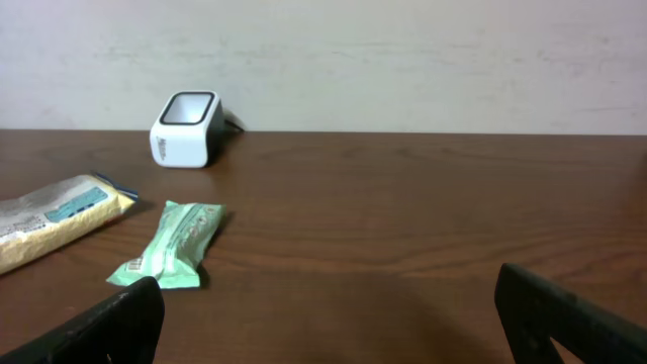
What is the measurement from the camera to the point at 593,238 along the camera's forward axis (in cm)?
33.8

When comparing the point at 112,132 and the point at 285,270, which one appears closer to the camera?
the point at 285,270

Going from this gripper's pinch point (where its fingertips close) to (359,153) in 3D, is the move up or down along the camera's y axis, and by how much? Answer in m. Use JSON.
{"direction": "up", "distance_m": 0.079}

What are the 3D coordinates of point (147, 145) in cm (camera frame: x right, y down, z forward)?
(-30.3, -6.2, 56.9)

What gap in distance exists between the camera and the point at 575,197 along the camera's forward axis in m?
0.403

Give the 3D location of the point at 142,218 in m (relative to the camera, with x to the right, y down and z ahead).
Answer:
(-0.213, 0.045, 0.388)

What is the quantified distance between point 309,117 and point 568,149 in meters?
0.425

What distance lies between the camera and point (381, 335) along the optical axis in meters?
0.251

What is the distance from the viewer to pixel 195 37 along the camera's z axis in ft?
1.745

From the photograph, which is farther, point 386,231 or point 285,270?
point 386,231

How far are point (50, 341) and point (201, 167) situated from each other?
1.471 feet

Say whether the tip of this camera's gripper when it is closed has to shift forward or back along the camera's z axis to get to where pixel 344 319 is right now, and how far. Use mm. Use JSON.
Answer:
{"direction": "forward", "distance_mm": 170}

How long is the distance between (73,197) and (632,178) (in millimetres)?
703

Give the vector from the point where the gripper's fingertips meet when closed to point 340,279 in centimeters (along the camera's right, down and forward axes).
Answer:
(1.8, 5.6, 20.6)

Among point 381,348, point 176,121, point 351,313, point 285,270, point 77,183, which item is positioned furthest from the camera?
point 176,121

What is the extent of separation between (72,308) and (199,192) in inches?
7.38

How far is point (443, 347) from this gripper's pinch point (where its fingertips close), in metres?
0.193

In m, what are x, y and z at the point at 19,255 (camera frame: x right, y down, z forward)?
(-0.292, 0.072, 0.315)

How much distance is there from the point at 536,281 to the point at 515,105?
561mm

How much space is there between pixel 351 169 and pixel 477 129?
0.259 meters

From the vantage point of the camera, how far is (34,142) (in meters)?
0.591

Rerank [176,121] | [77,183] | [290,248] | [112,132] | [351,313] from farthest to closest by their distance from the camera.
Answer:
[112,132]
[176,121]
[77,183]
[290,248]
[351,313]

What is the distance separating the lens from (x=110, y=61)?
0.563 meters

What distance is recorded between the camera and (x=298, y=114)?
1.908ft

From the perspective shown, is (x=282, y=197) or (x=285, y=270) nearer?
(x=285, y=270)

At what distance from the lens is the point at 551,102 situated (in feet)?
1.770

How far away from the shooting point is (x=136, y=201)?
41.8 cm
